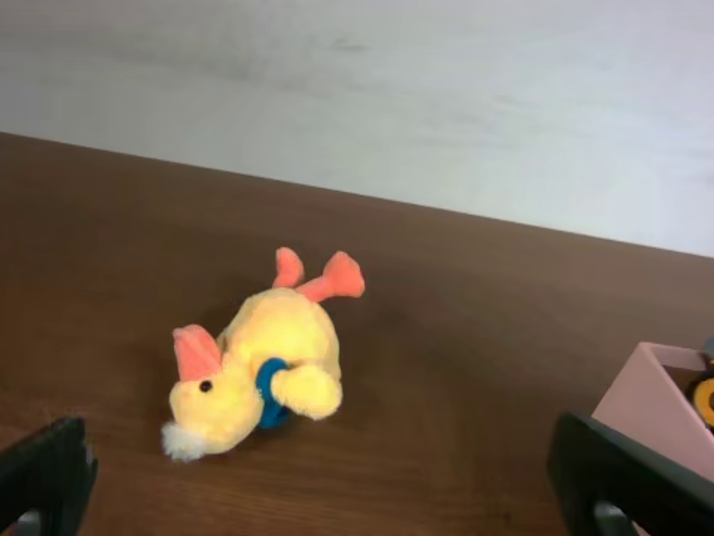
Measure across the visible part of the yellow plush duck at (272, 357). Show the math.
Physical span ≈ 9.6 cm
Opposite edges: (174, 345), (338, 365)
Apparent span = √((338 − 174)² + (365 − 345)²) = 165 px
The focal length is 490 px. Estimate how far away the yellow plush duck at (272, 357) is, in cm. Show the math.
Distance from the camera = focal length × physical span / apparent span = 490 × 9.6 / 165 = 28.5 cm
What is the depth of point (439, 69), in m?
0.542
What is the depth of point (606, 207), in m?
0.599
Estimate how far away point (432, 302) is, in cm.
43.3
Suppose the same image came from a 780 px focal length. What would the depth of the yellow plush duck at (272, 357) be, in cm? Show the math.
Distance from the camera = focal length × physical span / apparent span = 780 × 9.6 / 165 = 45.4 cm
